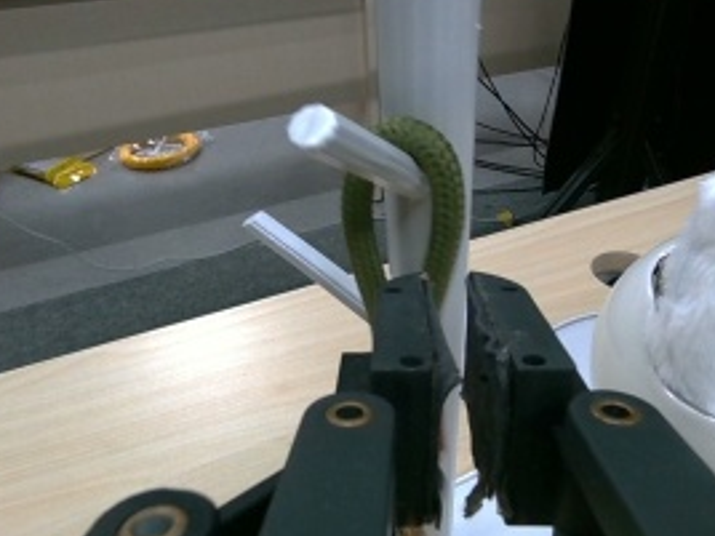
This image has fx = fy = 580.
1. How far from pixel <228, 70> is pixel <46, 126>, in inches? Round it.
17 inches
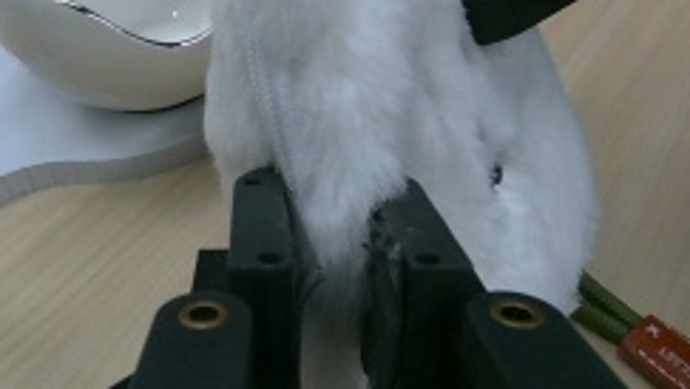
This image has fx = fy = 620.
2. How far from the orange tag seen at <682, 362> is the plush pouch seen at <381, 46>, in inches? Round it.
8 inches
